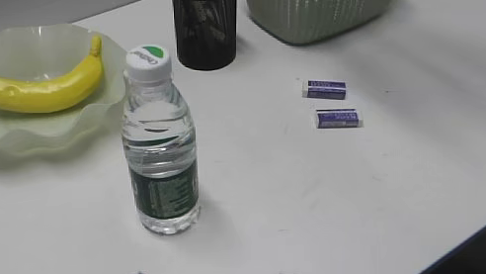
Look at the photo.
The bottle width? Reply in plain English.

Close to 5.5 cm.

